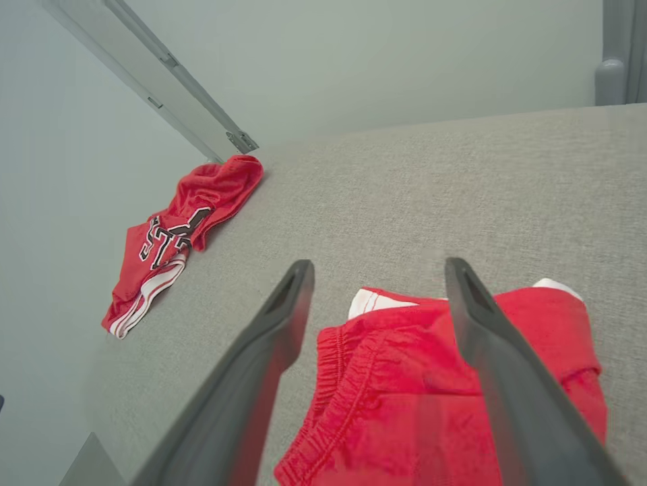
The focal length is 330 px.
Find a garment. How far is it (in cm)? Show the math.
Location: (213, 191)
Edges: (112, 298), (241, 155)
Apparent span = sqrt((241 - 112)**2 + (298 - 155)**2) = 193 px
Physical span ~ 25.1 cm
Depth = focal length * physical span / apparent span = 330 * 25.1 / 193 = 42.9 cm
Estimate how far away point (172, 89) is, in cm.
77.8
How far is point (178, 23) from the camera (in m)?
0.660
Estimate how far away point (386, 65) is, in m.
0.577
